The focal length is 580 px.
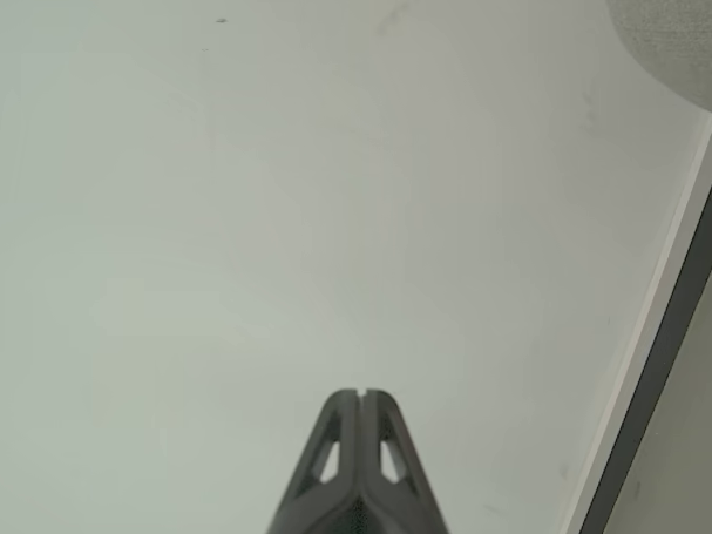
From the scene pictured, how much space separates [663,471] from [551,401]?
7.18 inches

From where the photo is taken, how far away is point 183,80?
0.61 meters

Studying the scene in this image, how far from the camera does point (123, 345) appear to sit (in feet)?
2.33

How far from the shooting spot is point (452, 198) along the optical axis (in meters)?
0.67

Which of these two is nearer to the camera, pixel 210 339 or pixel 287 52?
pixel 287 52

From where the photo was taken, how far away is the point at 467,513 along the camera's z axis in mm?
835

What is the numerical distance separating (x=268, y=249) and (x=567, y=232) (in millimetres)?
350

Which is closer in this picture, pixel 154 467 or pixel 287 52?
pixel 287 52

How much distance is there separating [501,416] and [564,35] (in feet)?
1.52

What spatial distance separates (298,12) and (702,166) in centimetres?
46.5

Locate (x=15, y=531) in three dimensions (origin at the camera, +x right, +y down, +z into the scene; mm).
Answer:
(-504, 384, 793)

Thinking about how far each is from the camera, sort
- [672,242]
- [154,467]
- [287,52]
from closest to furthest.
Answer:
[287,52] < [672,242] < [154,467]

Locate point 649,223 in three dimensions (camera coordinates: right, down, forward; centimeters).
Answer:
(34.6, -5.1, 69.0)

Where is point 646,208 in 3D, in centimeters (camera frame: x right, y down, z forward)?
(33.9, -6.8, 68.4)

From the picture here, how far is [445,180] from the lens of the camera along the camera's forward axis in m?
0.66

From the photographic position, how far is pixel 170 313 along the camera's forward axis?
0.70m

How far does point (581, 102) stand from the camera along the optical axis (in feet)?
2.10

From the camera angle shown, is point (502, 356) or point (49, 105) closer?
point (49, 105)

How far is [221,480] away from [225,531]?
0.324ft

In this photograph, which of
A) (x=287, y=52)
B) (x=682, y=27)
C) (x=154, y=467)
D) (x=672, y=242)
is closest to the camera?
(x=682, y=27)

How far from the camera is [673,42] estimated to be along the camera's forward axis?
1.058 feet

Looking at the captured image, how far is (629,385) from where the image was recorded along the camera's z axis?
29.75 inches

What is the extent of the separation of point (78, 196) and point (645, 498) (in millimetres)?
832
